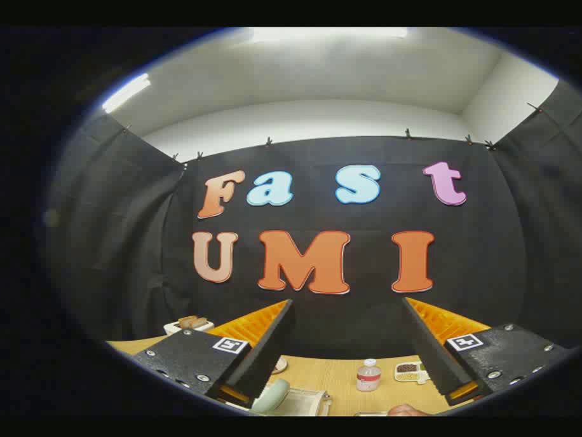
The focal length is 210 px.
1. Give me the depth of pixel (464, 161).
Roughly 74.5 cm.
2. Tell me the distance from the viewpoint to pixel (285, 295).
Roughly 79.9 cm.
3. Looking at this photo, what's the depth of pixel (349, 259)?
Roughly 76.3 cm.
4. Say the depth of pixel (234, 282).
Roughly 89.8 cm.
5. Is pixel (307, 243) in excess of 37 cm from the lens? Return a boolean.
True
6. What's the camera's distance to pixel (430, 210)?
Roughly 72.8 cm.
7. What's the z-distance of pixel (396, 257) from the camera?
Roughly 71.0 cm.
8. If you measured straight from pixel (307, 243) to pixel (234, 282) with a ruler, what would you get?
Roughly 39.8 cm.
